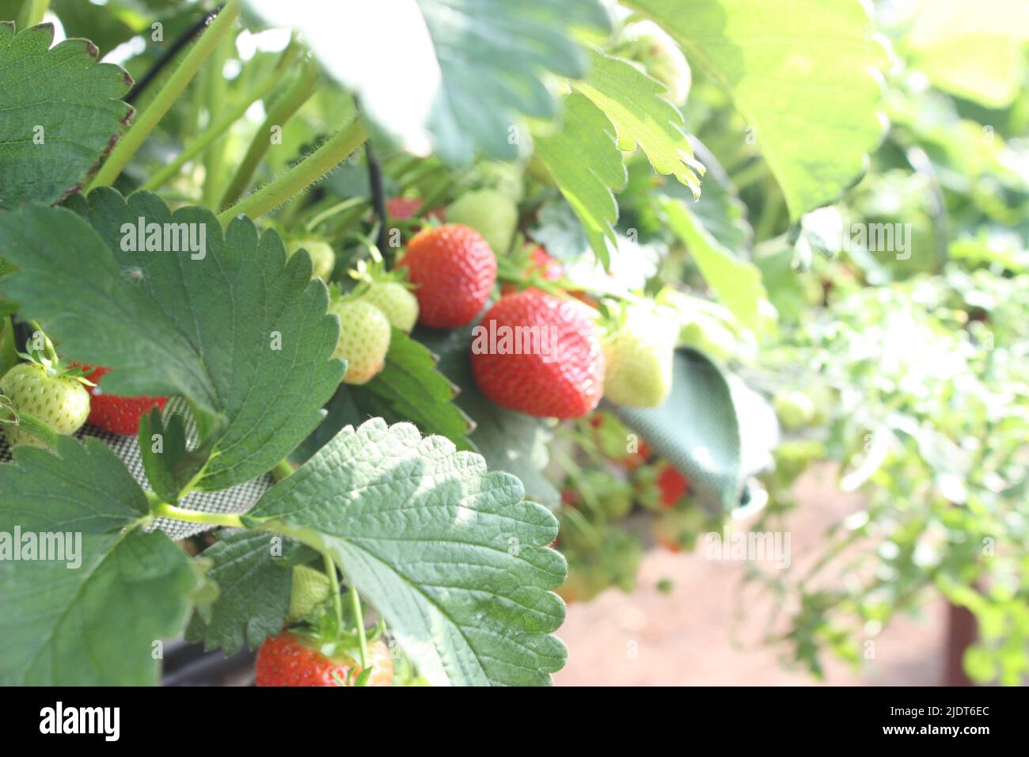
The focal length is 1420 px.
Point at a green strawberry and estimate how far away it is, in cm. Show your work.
Location: (640, 359)
Edge pixels: (630, 407), (651, 310)
Size in the image = √((651 - 630)² + (407 - 310)²) = 99 px
Physical size ≈ 3.2 cm
Distance = focal length · physical size / size in the image = 1420 · 3.2 / 99 = 45.9 cm
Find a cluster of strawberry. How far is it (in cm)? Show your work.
Location: (518, 310)
Edge pixels: (400, 264), (669, 384)
Size in the image = √((669 - 400)² + (384 - 264)²) = 295 px
Physical size ≈ 9.0 cm
Distance = focal length · physical size / size in the image = 1420 · 9.0 / 295 = 43.3 cm
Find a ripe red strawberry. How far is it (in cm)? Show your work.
Location: (316, 665)
Edge pixels: (257, 660), (392, 668)
Size in the image = √((392 - 257)² + (668 - 660)²) = 135 px
Physical size ≈ 3.7 cm
Distance = focal length · physical size / size in the image = 1420 · 3.7 / 135 = 38.9 cm
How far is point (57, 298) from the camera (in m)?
0.310
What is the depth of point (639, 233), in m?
0.490
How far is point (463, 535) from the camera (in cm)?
33.3
